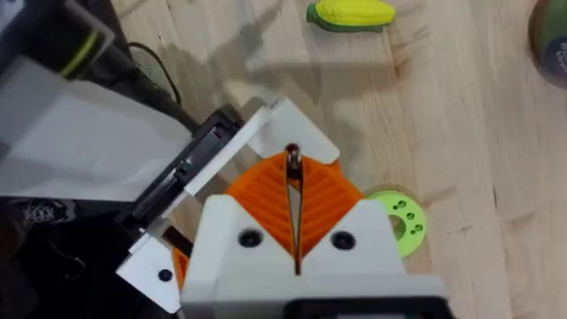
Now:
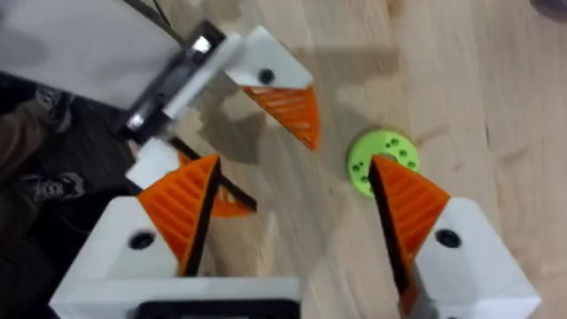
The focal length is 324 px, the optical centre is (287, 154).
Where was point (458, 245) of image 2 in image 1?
on the gripper
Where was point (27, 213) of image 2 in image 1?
[14, 239]
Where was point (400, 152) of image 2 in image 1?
[408, 215]
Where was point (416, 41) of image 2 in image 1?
[424, 103]
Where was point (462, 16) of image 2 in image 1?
[470, 81]
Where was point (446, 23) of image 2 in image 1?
[454, 87]
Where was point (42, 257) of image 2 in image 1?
[27, 283]
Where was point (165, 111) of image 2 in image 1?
[169, 201]
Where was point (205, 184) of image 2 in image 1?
on the gripper
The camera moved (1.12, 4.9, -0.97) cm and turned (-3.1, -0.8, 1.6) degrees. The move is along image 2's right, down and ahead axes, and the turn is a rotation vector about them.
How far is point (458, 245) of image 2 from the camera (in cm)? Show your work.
Match in image 1: it moves with the camera, so can't triangulate
Estimated depth ≈ 11.6 cm
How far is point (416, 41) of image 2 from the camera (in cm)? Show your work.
Match in image 1: (424, 103)
Lens distortion: small
Without the rotation = (424, 103) rotated by (3.1, 0.8, -1.6) degrees = (429, 81)
Parallax in y = 81 − 41 = 40 px
Pixels from centre = 81 − 154 = -73 px
Depth = (focal length × move down − pixels from centre × move ahead) ÷ parallax = (324 × 4.9 − (-73) × (-0.97)) ÷ 40 = (1587.6 − 70.81) ÷ 40 = 1516.79 ÷ 40 = 37.9 cm
